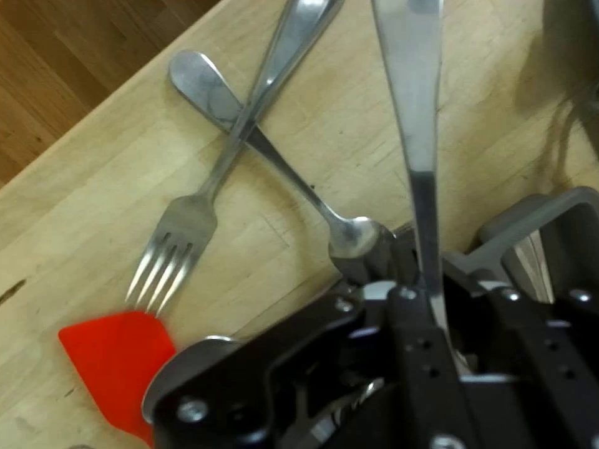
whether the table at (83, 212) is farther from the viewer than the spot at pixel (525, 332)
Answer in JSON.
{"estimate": true}
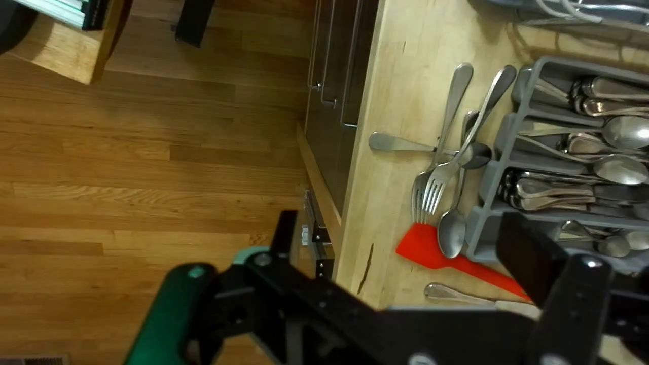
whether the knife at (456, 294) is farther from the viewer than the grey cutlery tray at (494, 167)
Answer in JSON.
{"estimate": true}
